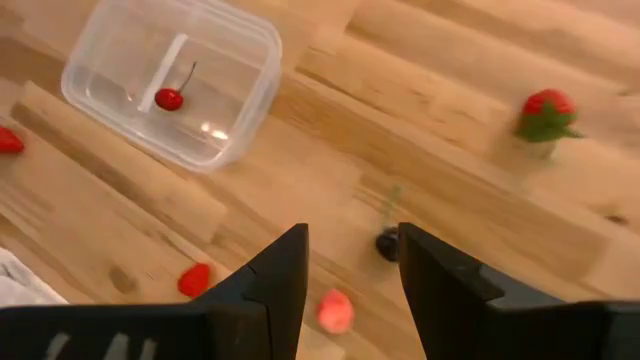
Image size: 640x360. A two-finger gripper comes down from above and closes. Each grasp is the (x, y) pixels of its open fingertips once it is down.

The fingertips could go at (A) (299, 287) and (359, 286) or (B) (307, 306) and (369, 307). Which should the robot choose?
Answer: B

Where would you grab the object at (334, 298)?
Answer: [[310, 305], [366, 311]]

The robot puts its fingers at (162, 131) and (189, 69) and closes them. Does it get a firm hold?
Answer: No

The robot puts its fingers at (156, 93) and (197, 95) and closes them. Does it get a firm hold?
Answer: Yes

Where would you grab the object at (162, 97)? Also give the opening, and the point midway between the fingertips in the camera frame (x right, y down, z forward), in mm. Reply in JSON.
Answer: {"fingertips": [[149, 93], [204, 107]], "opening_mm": 63, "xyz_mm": [-141, -76, 300]}

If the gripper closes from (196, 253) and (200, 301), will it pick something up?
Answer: Yes

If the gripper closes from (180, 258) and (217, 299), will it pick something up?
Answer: Yes

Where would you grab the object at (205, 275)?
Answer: [[186, 259], [213, 294]]

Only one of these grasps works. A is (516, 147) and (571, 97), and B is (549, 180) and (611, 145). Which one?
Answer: A

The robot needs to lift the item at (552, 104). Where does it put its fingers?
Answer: [[524, 82], [566, 157]]

